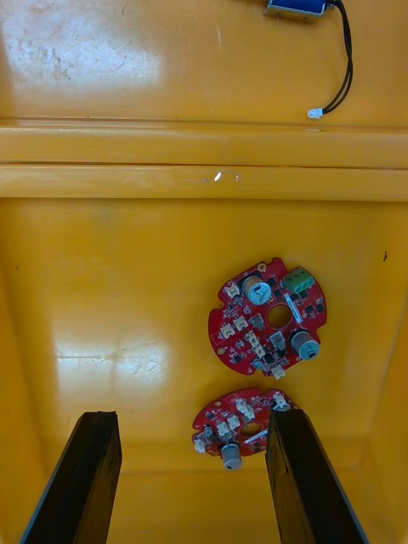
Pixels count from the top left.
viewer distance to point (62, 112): 20.0 centimetres.
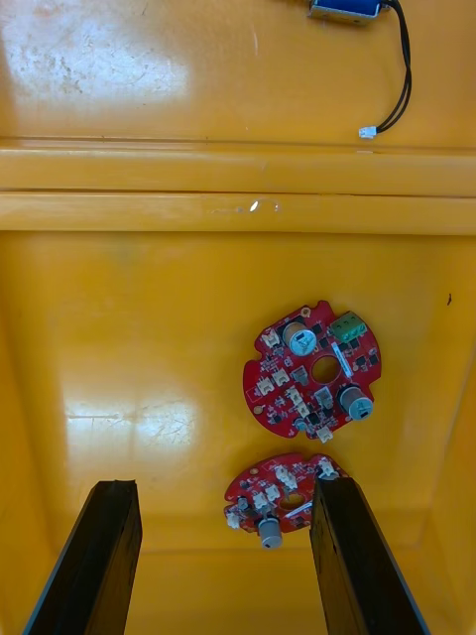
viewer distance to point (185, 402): 26.1 centimetres.
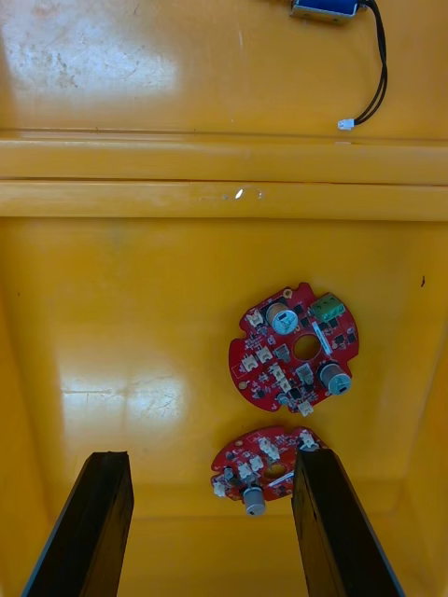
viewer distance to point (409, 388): 27.2 centimetres.
